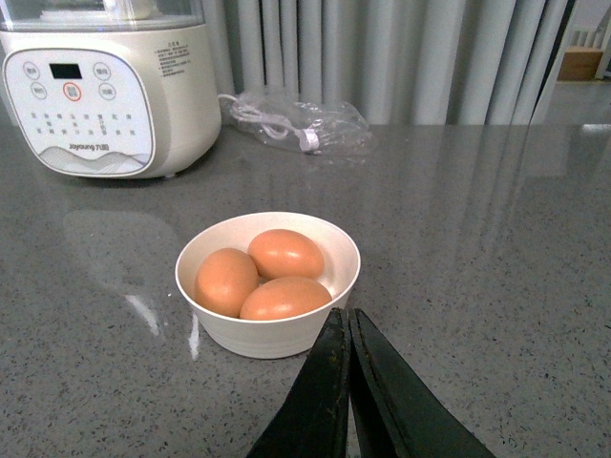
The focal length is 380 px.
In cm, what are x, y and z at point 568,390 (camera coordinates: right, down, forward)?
(14.9, 8.9, 21.4)

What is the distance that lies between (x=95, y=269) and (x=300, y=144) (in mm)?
324

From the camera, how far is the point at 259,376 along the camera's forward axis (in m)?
0.23

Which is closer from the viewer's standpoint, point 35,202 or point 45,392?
point 45,392

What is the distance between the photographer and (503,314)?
0.875 feet

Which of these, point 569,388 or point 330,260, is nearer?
point 569,388

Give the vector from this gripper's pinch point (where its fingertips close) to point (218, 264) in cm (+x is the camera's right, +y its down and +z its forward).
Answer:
(-6.5, -0.2, 14.6)

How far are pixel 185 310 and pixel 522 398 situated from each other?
221 mm

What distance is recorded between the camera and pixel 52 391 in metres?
0.22

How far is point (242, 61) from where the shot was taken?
62.9cm

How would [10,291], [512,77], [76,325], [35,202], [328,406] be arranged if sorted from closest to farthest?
1. [328,406]
2. [76,325]
3. [10,291]
4. [35,202]
5. [512,77]

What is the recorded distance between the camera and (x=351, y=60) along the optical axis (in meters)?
0.64

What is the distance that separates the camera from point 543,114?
2.232 ft

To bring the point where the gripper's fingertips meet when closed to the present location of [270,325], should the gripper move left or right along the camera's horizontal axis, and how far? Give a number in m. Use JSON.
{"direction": "left", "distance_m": 0.027}

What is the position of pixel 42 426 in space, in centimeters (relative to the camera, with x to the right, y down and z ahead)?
(-14.1, 10.2, 20.0)

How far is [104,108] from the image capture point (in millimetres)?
386

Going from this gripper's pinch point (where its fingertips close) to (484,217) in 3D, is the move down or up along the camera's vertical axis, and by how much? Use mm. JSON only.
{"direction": "up", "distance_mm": 40}

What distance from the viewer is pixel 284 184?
457 millimetres

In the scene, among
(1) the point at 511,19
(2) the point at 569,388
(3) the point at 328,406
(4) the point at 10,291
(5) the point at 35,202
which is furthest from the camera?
(1) the point at 511,19

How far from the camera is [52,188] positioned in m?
0.45

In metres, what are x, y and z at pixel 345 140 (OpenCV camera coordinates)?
(0.054, -0.130, 0.532)

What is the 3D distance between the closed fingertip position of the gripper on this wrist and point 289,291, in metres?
0.12

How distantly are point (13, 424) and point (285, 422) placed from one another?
0.22m

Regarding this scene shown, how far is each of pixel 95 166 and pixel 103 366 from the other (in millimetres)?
269

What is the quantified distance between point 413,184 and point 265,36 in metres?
0.35

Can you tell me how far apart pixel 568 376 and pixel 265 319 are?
0.594 ft
